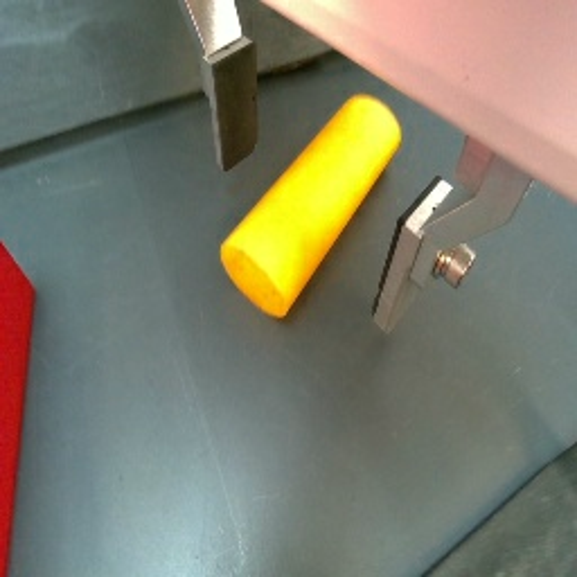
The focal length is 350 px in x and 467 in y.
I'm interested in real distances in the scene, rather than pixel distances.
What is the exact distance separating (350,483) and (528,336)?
9.0 centimetres

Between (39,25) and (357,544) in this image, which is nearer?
(357,544)

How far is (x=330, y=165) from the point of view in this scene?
155mm

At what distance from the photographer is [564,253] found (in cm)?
16.5

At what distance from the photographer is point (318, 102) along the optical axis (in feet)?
0.71

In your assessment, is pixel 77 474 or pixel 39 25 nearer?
pixel 77 474

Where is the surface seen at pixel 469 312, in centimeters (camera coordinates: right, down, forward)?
(8.0, 0.7, 14.9)

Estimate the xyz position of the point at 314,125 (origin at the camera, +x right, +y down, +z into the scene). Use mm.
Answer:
(19, -73, 207)

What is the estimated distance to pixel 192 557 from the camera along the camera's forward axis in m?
0.11

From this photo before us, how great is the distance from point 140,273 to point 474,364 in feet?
0.47

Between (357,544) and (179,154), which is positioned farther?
(179,154)

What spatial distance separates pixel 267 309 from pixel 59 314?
0.09 meters

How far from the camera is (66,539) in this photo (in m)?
0.11

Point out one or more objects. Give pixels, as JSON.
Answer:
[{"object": "board", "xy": [12, 384]}]

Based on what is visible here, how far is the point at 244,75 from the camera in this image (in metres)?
0.14

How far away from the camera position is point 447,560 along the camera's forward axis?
10.3 cm

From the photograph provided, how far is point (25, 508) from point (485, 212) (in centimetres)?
15.1

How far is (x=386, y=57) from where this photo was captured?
2.67 inches
